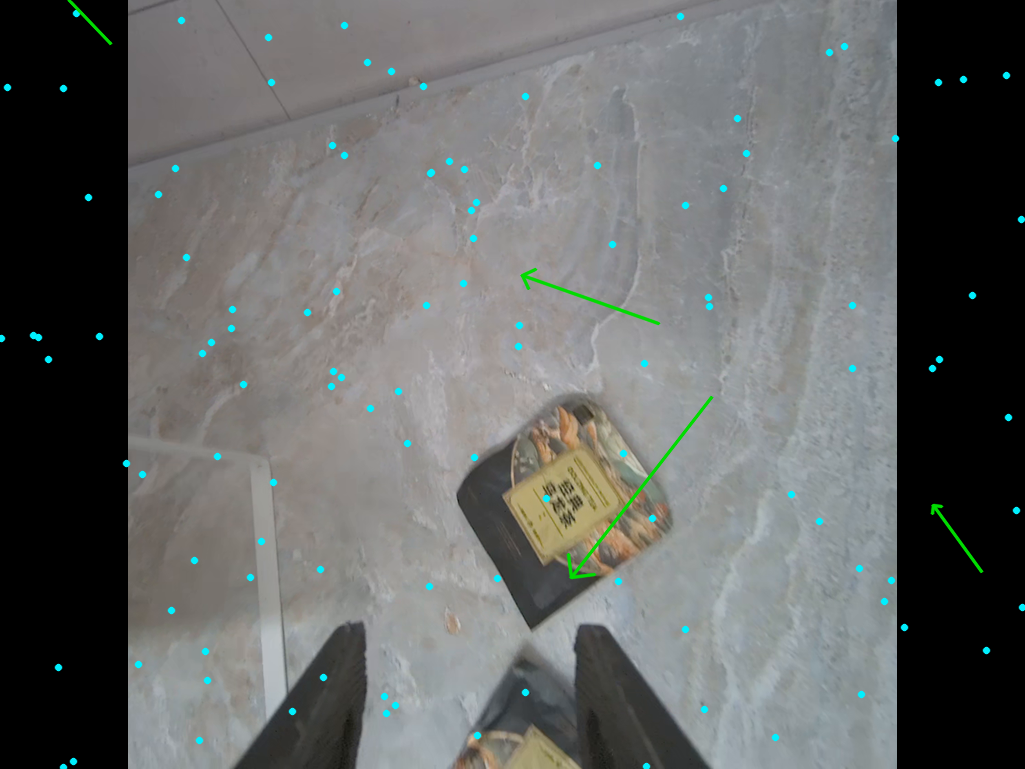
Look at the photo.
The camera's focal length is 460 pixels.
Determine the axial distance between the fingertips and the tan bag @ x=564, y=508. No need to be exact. approx. 13 cm
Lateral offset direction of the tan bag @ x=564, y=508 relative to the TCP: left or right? right
